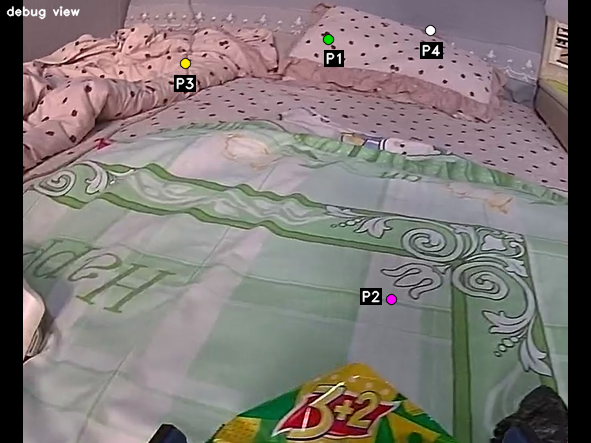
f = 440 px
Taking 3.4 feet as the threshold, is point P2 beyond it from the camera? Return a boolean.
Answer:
false
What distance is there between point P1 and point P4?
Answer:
roughly 1.6 feet
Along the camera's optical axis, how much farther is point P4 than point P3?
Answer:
roughly 0.9 feet
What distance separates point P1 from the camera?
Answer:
roughly 5.0 feet
